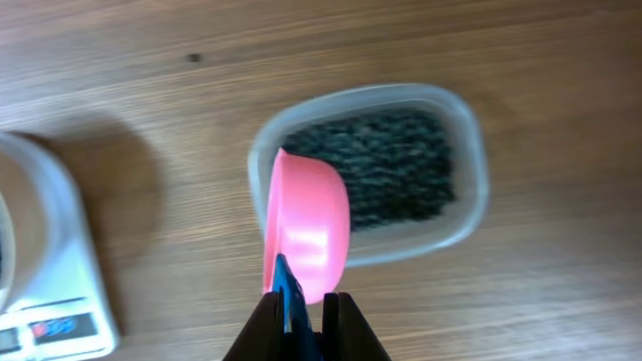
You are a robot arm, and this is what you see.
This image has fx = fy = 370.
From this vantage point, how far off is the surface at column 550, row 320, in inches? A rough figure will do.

14

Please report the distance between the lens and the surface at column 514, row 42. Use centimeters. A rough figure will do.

32

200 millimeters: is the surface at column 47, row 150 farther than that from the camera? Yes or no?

Yes

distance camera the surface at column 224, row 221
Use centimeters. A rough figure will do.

34

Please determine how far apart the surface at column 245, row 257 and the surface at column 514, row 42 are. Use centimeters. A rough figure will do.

30

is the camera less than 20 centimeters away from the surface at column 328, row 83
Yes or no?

No

